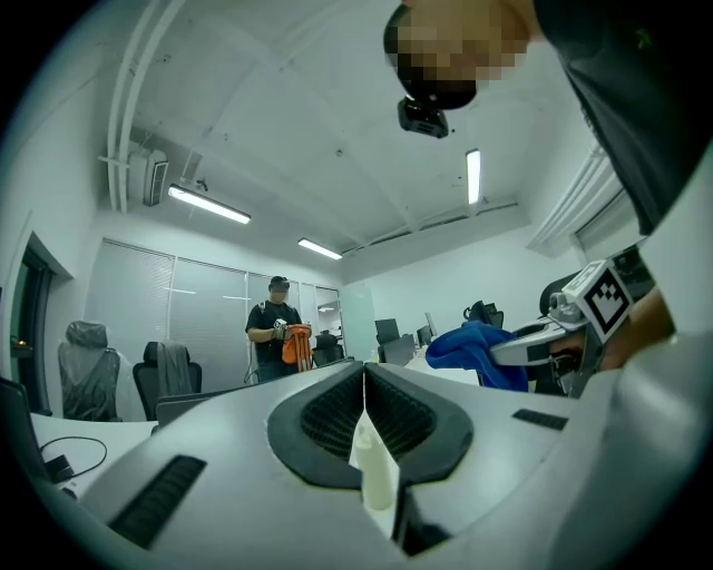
If I'm looking through this camera, how far away is the surface at column 364, row 234?
Answer:
About 4.15 m.
Could you check which is nearer to the camera, the surface at column 228, row 379 or the surface at column 359, row 245?
Answer:
That's the surface at column 228, row 379.
Report the depth value at the surface at column 330, row 241.
Answer:
Somewhere near 4.27 m.
